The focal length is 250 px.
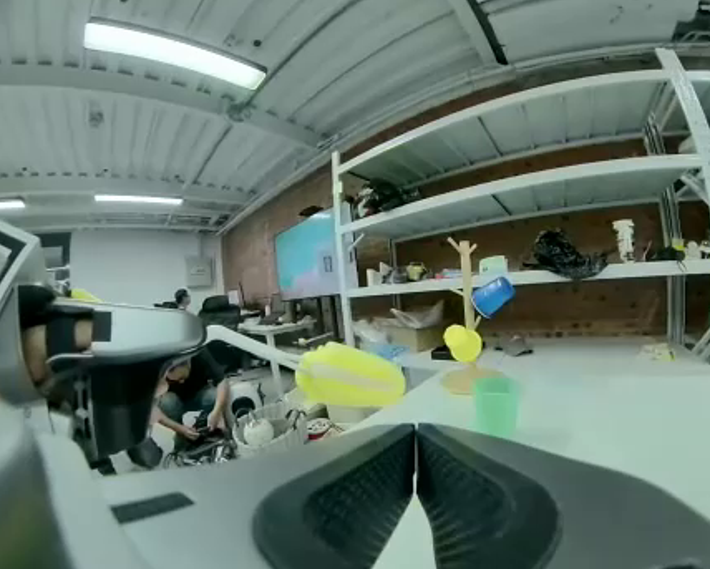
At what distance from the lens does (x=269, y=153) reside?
10.607 ft

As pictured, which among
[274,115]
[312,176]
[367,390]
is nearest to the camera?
[367,390]

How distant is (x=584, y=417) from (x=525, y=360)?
830 mm

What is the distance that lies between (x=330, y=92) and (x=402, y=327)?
2.275m

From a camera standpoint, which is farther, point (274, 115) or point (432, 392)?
point (274, 115)

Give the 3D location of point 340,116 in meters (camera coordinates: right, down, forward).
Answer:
(-0.227, -1.825, 2.545)

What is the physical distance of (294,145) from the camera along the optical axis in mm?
3068

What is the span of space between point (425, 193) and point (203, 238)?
527.5 cm

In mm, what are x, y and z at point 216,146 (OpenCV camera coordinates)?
(-1788, -1694, 2902)

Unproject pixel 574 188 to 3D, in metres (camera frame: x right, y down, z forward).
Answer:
(1.012, -0.495, 0.866)

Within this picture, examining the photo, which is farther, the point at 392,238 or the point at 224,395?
the point at 392,238

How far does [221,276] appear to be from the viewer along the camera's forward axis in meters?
5.670

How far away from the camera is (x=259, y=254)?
4124 mm

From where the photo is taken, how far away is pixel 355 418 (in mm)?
1448

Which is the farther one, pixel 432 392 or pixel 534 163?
pixel 534 163

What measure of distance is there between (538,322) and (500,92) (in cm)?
176.2

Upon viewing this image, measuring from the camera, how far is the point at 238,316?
2.876 metres

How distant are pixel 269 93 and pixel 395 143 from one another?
1.646m

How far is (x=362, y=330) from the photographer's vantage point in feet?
5.544

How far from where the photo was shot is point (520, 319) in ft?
4.676

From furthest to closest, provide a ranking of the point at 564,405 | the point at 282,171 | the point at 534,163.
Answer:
1. the point at 282,171
2. the point at 534,163
3. the point at 564,405

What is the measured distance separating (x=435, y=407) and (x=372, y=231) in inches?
57.23

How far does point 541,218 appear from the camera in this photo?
1.298 m
